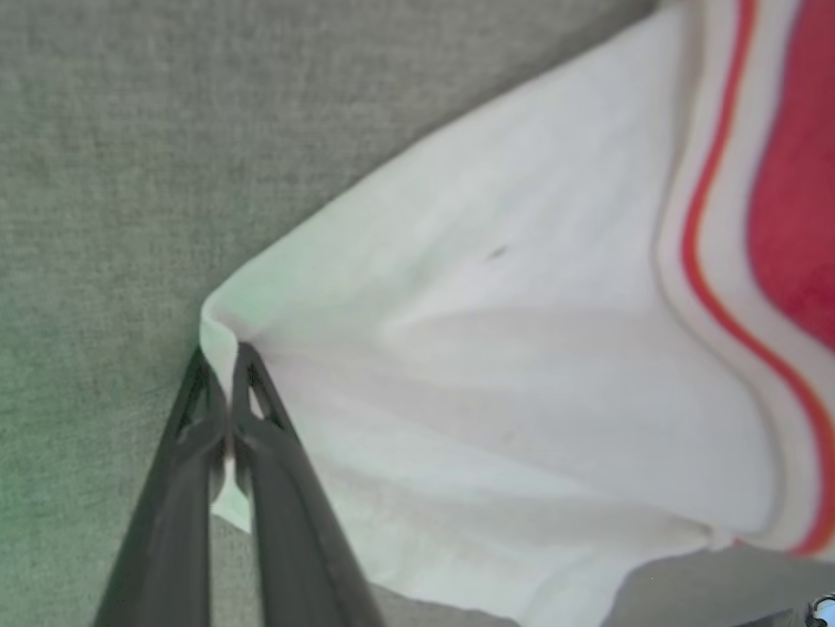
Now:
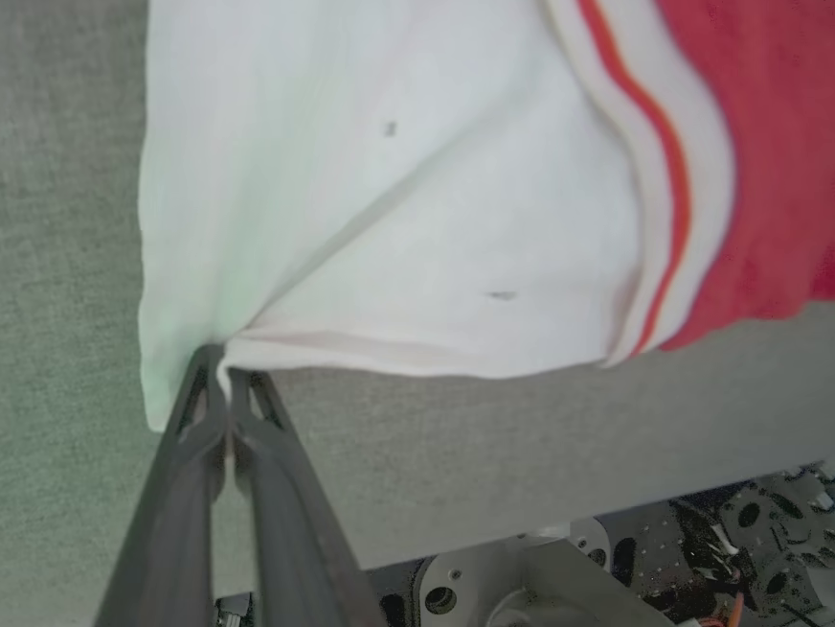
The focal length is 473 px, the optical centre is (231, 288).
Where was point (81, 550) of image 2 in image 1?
out of view
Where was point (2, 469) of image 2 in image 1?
out of view
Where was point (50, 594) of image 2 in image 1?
out of view
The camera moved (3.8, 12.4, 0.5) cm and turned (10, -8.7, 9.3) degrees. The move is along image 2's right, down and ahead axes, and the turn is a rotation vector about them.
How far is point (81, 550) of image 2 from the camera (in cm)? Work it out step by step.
In image 1: out of view, so can't triangulate
Depth ≈ 13.2 cm
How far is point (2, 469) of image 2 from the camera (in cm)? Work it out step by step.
In image 1: out of view, so can't triangulate
Depth ≈ 12.1 cm
